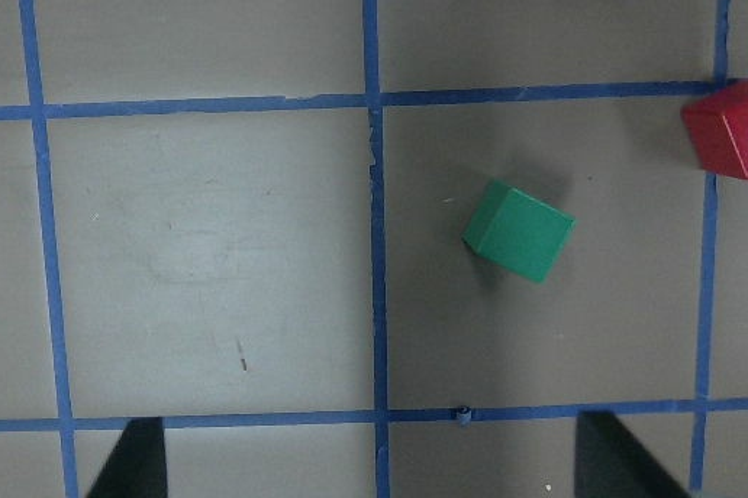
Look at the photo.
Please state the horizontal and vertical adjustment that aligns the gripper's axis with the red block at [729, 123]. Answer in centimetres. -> The alignment correction needed for the red block at [729, 123] in gripper coordinates is 24.9 centimetres to the right and 6.8 centimetres up.
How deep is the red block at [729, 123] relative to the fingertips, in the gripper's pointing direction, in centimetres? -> Ignoring sideways offset, the red block at [729, 123] is ahead of the fingertips along the gripper's pointing direction by 27.5 centimetres.
